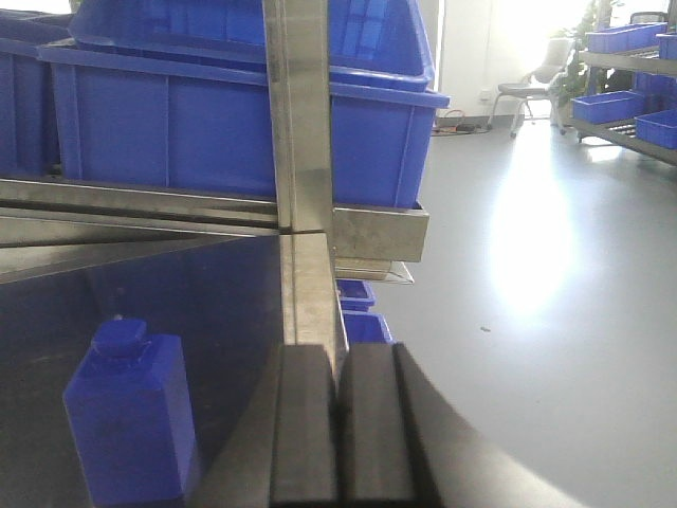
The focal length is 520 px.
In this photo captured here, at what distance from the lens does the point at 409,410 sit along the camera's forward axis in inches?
3.46

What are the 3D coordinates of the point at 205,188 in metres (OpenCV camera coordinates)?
(-0.166, -0.059, 0.649)

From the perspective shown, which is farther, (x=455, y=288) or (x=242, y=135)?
(x=455, y=288)

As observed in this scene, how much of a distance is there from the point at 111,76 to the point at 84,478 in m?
0.465

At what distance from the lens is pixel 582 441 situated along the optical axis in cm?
123.5

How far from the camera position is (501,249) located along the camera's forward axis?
221.1 cm

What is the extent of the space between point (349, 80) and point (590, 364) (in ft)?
4.110

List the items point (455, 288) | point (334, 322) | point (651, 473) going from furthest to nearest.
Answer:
point (455, 288), point (651, 473), point (334, 322)

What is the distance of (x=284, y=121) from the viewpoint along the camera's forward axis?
1.824 feet

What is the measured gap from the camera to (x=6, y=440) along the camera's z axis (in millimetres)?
306

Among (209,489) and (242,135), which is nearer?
(209,489)

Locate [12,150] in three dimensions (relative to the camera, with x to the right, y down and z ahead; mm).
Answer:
(-411, -108, 661)

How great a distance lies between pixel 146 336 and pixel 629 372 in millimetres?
1525

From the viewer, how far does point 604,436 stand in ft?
4.096

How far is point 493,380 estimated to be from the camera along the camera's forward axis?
1.451 metres

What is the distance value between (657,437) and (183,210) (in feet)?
4.010

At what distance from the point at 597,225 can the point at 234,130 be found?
2.186m

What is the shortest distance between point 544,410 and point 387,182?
0.960 metres

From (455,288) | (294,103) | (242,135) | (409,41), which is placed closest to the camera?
(294,103)

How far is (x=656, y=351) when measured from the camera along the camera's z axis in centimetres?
153.6

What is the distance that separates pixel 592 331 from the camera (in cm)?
163.8

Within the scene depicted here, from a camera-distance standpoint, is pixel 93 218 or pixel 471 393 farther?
pixel 471 393

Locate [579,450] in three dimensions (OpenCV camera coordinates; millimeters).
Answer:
(550, 492, 1212)
